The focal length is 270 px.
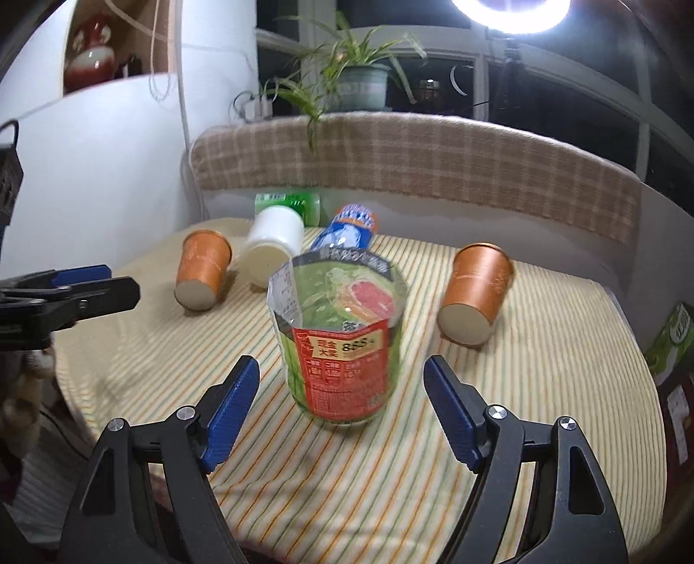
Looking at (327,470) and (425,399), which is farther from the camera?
(425,399)

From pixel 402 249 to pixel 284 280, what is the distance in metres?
0.267

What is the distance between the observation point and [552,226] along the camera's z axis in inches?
12.87

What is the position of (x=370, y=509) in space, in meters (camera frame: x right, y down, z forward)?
(0.017, 0.134, 0.120)

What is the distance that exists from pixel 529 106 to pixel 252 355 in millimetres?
1267

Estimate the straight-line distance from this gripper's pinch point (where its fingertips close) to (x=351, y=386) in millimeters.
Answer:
20

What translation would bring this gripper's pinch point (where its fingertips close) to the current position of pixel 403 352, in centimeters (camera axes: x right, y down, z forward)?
(5.3, 2.0, 9.5)

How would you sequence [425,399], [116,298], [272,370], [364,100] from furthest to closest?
1. [364,100]
2. [272,370]
3. [425,399]
4. [116,298]

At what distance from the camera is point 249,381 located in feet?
0.330

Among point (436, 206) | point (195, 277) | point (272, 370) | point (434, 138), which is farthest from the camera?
point (436, 206)

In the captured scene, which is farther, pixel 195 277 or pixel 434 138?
pixel 434 138

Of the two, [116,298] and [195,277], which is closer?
[116,298]

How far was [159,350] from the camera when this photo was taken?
0.228 meters

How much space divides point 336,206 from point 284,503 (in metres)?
0.443

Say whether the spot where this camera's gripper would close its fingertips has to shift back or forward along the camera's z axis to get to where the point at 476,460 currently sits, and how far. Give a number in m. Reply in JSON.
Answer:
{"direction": "back", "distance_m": 0.071}

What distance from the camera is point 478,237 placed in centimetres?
39.4

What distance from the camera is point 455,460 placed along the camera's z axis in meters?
0.140

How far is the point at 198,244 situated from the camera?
0.284m

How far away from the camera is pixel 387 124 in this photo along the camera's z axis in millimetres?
349

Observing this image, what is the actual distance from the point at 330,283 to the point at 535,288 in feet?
0.995

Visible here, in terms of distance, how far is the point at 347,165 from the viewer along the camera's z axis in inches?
16.37

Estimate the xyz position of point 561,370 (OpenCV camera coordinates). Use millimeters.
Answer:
(210, 79, 181)

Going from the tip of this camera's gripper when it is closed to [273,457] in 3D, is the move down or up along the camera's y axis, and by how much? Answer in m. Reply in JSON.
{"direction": "down", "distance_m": 0.078}

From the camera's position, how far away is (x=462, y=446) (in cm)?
6.9

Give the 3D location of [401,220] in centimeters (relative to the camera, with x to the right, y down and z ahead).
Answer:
(10.0, -11.4, 43.4)

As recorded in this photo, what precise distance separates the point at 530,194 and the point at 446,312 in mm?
281

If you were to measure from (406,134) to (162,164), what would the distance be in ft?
1.692
